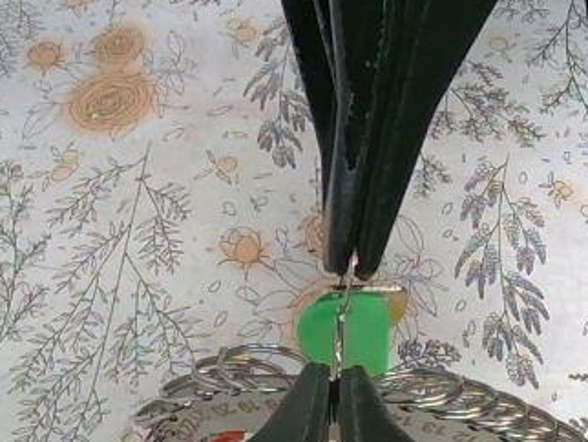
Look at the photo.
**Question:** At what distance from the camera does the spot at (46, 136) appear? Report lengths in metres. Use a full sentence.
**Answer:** The depth at the spot at (46, 136) is 0.352 m.

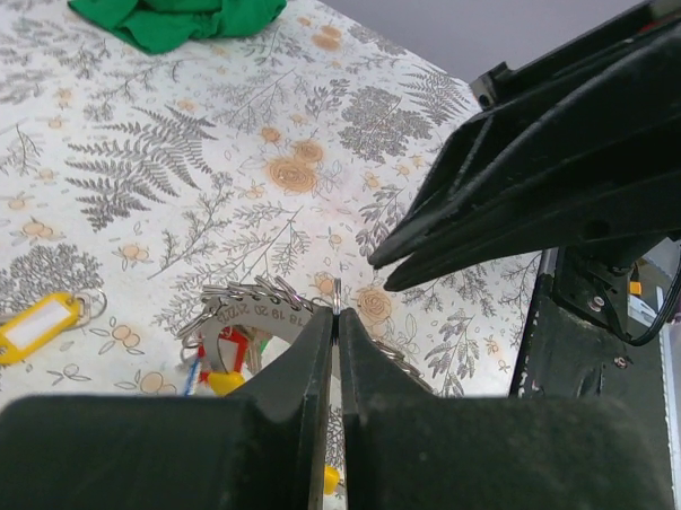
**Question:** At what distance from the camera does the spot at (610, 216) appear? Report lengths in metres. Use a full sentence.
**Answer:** The depth at the spot at (610, 216) is 0.140 m.

